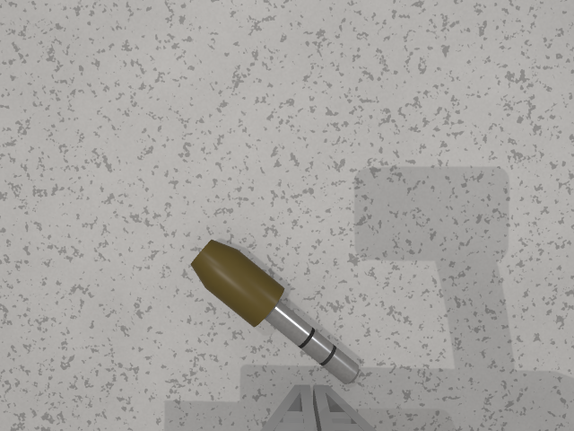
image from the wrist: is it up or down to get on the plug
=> The answer is up.
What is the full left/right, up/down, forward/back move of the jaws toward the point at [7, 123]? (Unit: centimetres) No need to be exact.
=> Should be 8 centimeters left, 8 centimeters up and 1 centimeter forward.
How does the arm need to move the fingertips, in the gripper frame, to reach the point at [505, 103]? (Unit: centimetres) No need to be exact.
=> That's 5 centimeters right, 8 centimeters up and 1 centimeter forward.
